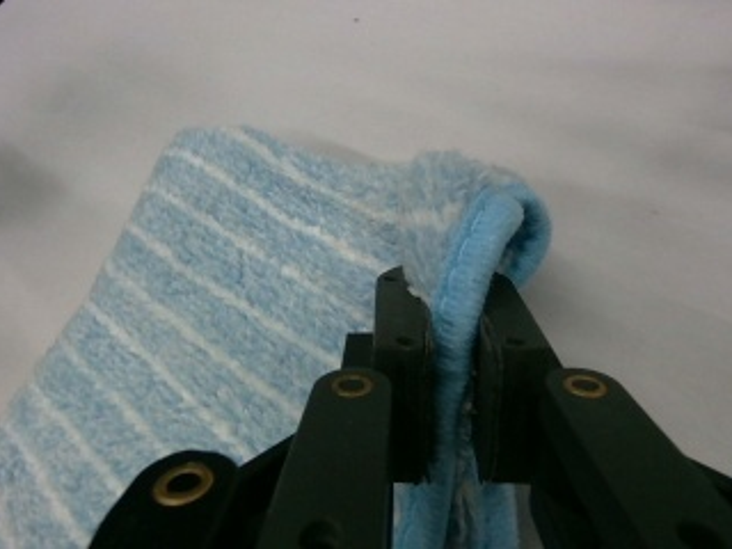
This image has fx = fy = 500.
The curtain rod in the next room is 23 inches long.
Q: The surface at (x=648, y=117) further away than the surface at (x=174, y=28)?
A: Nope
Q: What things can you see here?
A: I can see a blue and white striped cloth, a black gripper and a pale surface underneath.
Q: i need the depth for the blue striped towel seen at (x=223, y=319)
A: 12.8 centimeters
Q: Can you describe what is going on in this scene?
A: A black gripper has its two jaws on either side of the folded edge of a light blue cloth with white stripes. The cloth lies on a plain, pale surface that is otherwise mostly bare.
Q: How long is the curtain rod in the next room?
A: The curtain rod is 23 inches long.
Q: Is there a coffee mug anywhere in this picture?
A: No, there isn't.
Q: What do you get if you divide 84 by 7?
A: 12
